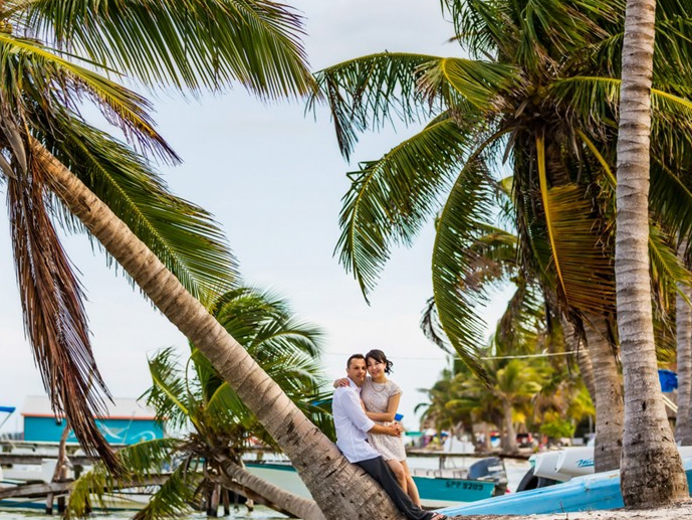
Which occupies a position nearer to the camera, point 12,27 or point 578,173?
point 12,27

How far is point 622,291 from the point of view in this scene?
35.9 feet

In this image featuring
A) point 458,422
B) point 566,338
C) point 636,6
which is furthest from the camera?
point 458,422

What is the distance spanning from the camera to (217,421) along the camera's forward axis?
1787 cm

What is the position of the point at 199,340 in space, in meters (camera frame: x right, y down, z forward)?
(-1.37, 0.75, 9.04)

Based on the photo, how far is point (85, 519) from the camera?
23523 millimetres

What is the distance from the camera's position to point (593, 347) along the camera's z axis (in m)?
13.9

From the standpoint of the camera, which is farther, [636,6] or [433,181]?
[433,181]

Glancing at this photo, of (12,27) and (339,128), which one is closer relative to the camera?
(12,27)

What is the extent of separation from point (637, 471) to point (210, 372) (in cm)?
926

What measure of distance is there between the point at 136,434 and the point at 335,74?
37699mm

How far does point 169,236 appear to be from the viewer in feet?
33.4

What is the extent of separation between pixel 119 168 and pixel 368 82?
494 centimetres

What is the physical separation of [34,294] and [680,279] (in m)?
7.80

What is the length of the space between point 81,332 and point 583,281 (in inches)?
253

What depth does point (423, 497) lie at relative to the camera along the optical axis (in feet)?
93.7

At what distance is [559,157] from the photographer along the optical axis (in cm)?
1376

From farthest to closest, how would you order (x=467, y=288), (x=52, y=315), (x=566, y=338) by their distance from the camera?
(x=566, y=338) → (x=467, y=288) → (x=52, y=315)

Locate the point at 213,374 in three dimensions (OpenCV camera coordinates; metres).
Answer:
(-2.44, 2.11, 17.80)

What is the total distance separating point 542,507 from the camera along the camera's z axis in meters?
12.6

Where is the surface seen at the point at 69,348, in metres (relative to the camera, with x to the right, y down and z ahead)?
(-2.55, 0.82, 8.97)

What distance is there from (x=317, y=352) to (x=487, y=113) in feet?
23.2

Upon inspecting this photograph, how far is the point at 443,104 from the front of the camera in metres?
13.0
